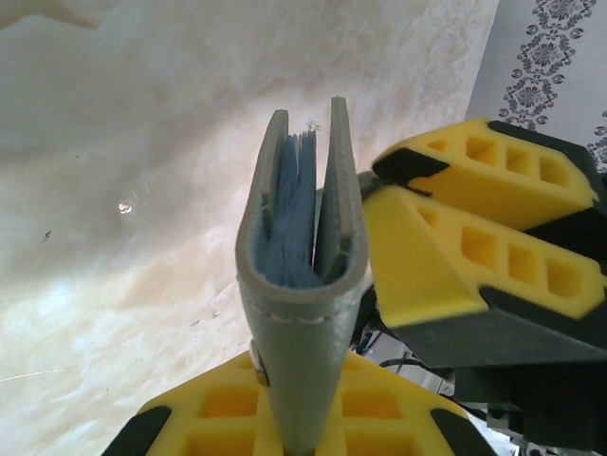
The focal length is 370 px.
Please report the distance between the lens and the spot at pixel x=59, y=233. 12.3 cm.
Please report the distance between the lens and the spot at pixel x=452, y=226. 9.8 cm.
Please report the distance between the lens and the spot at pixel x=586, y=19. 50.0 cm.
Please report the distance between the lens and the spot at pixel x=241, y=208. 19.8 cm.
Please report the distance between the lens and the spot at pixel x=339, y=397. 6.7 cm.
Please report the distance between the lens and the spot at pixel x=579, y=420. 10.9 cm.
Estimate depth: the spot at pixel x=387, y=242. 10.4 cm.
